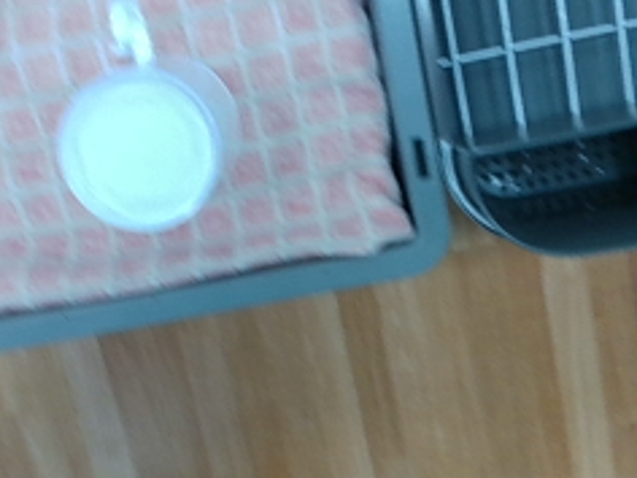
1. In this picture, how far from the camera is the surface at [130, 276] in cm?
It's roughly 41.5cm from the lens.
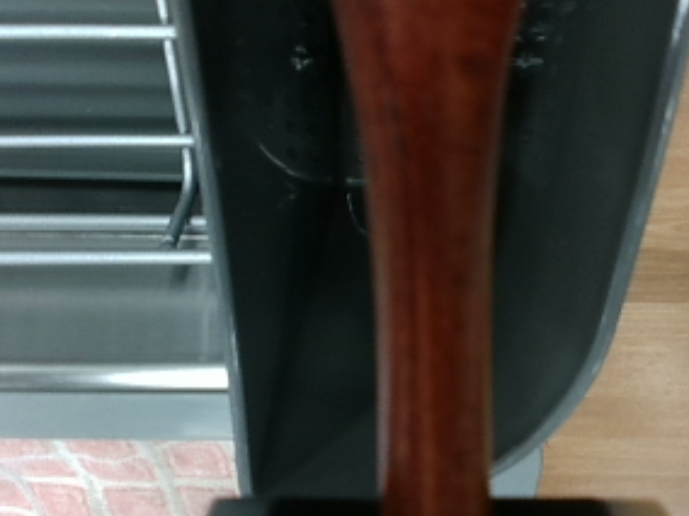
2. In this picture, how far from the camera is the surface at [158, 248] in cm?
It's roughly 18.9cm from the lens.
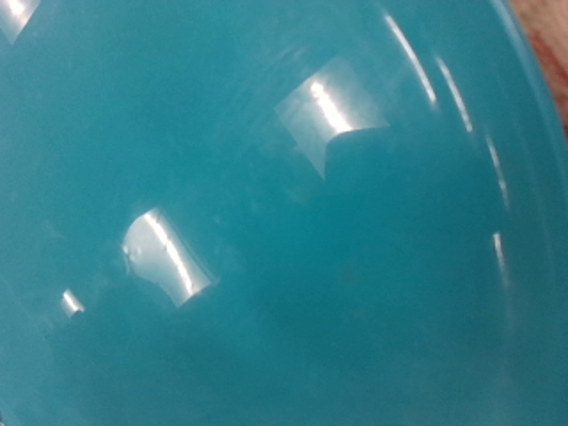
3. In this picture, how far from the camera is the surface at [517, 307] in cm?
It's roughly 7.7cm from the lens.
